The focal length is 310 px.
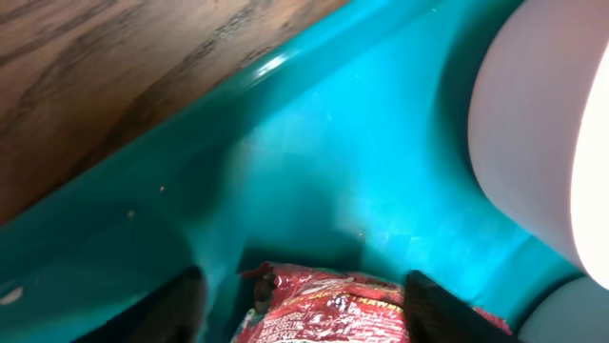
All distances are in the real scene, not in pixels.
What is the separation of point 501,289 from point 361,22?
154mm

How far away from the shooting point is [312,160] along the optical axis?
0.346 feet

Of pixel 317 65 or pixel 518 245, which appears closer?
pixel 317 65

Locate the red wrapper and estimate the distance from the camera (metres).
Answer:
[332,304], 0.096 metres

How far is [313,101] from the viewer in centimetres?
9.9

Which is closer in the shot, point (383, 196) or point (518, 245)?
point (383, 196)

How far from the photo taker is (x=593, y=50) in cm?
7.3

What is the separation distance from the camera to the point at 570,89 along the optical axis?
7.7 centimetres

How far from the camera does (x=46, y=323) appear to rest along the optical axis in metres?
0.090

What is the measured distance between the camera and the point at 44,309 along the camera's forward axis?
8.8 cm

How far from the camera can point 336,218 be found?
0.377 feet

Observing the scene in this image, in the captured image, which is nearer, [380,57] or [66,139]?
[66,139]

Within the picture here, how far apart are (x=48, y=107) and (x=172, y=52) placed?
3.4 cm

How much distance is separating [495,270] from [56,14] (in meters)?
0.198

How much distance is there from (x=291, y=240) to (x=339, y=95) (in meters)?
0.053

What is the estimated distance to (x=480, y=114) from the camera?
111 mm

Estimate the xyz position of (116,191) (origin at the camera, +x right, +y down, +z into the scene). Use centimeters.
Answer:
(-5.3, 0.5, 8.6)

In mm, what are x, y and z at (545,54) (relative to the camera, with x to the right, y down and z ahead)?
(67, -33, 85)
